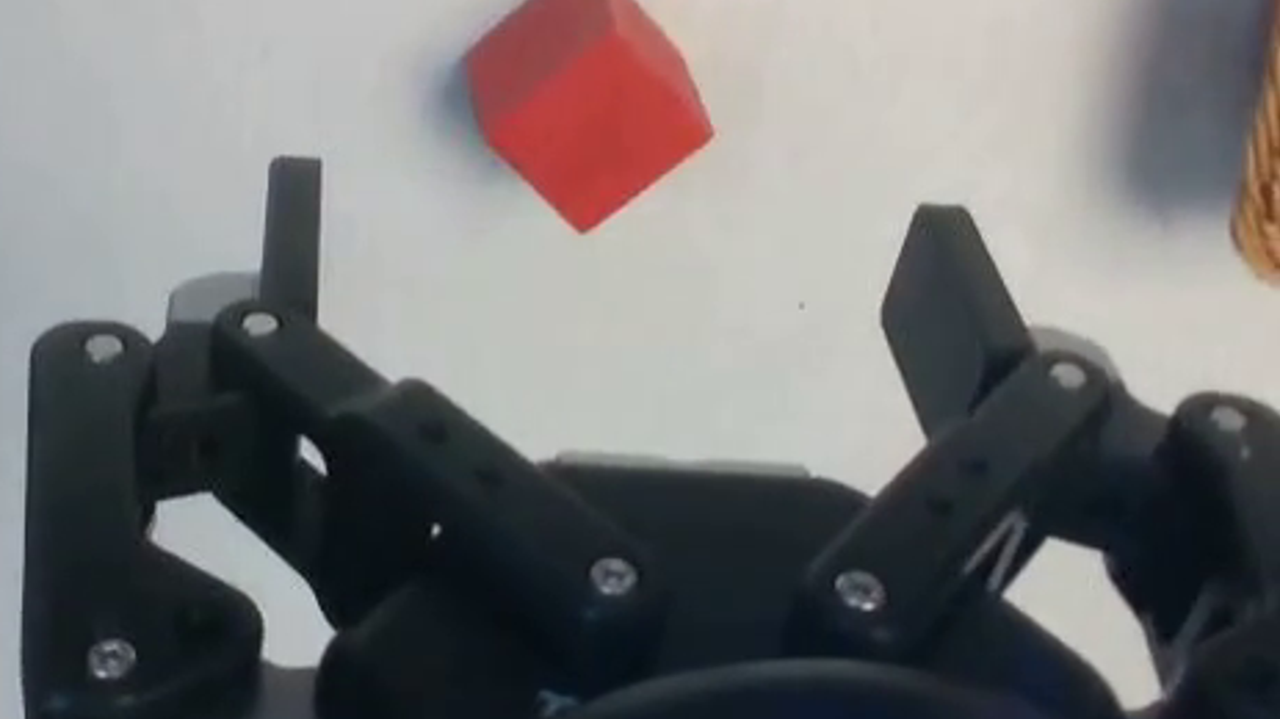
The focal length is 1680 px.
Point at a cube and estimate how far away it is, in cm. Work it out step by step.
Pixel: (587, 100)
Opposite edges: (515, 13), (651, 180)
Apparent size = √((651 - 515)² + (180 - 13)²) = 215 px
Actual size ≈ 6.6 cm
Distance from the camera = focal length × actual size / apparent size = 1680 × 6.6 / 215 = 51.6 cm
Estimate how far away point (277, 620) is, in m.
0.675
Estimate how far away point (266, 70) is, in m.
0.519
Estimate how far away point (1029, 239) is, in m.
0.576
